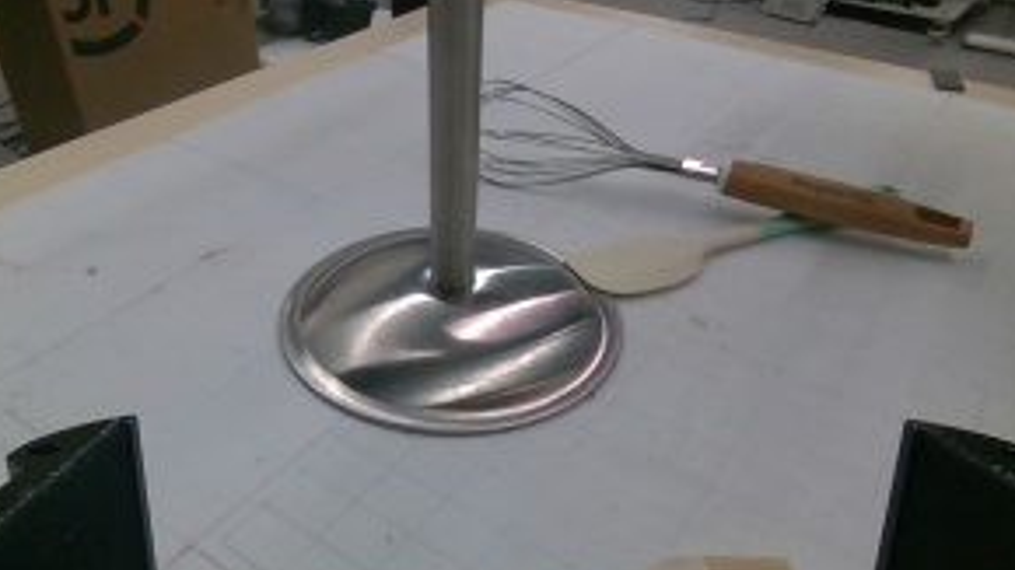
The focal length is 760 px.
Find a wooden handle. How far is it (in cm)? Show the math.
Position in the image: (827, 201)
Edge pixels: (727, 176), (972, 235)
Span in the image = √((972 - 727)² + (235 - 176)²) = 252 px
True span ≈ 11.9 cm
Distance from the camera = focal length · true span / span in the image = 760 · 11.9 / 252 = 35.9 cm
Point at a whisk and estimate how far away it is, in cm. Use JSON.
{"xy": [526, 159], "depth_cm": 45.5}
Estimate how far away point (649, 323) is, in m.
0.333
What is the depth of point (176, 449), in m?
0.273
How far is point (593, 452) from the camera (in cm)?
27.5
